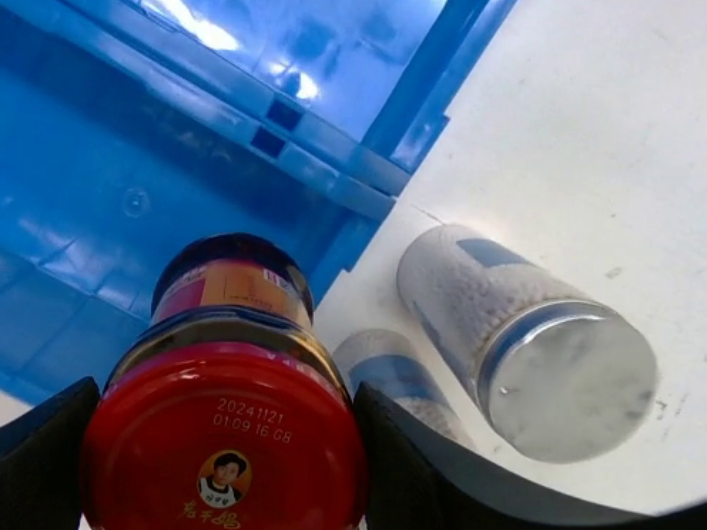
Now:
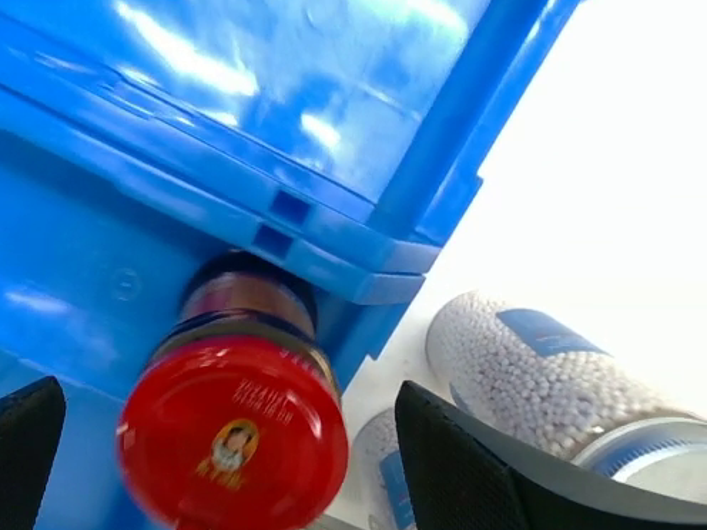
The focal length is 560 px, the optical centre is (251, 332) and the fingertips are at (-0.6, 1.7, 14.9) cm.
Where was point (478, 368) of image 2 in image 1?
[436, 282]
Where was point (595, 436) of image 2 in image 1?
[514, 315]
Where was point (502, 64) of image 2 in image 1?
[469, 21]
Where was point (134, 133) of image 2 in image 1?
[160, 40]
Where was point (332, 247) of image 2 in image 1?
[317, 150]
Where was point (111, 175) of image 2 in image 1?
[138, 76]
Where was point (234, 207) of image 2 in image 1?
[237, 111]
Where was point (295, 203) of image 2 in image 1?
[288, 112]
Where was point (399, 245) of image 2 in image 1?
[376, 159]
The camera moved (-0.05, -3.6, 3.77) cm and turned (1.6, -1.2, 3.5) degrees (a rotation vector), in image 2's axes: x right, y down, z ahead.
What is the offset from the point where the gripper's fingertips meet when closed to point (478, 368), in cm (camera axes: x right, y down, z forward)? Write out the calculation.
Match in image 1: (436, 282)
Lens distortion: small
Without the rotation = (436, 282) rotated by (-1.6, 1.2, -3.5) degrees = (446, 286)
Shift in y = 286 - 368 = -82 px
Pixels from centre = 286 - 332 = -46 px
Depth = (focal length * move down - pixels from centre * move ahead) / shift = (560 * (-3.6) - (-46) * 3.77) / (-82) = (-2016 - (-173.42)) / (-82) = -1842.58 / (-82) = 22.5 cm
Right of the camera = (x - centre x) * depth / focal length = (478 - 251) * 22.5 / 560 = 9.1 cm
Down from the camera = (y - centre y) * depth / focal length = (368 - 332) * 22.5 / 560 = 1.4 cm
From the fingertips = (right, down, depth) - fingertips = (9.1, 1.4, 22.5) - (-0.6, 1.7, 14.9) = (9.7, -0.3, 7.6) cm
Between the fingers? no
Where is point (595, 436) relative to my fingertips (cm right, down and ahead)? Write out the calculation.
Match in image 1: (514, 315)
Lens distortion: small
Without the rotation = (514, 315) rotated by (-1.6, 1.2, -3.5) degrees = (527, 314)
Shift in y = 314 - 436 = -122 px
Pixels from centre = 314 - 332 = -18 px
Depth = (focal length * move down - pixels from centre * move ahead) / shift = (560 * (-3.6) - (-18) * 3.77) / (-122) = (-2016 - (-67.86)) / (-122) = -1948.14 / (-122) = 16.0 cm
Right of the camera ~ 10.0 cm
Down from the camera ~ 3.0 cm
From the fingertips = (right, down, depth) - fingertips = (10.0, 3.0, 16.0) - (-0.6, 1.7, 14.9) = (10.6, 1.3, 1.1) cm
Between the fingers? no
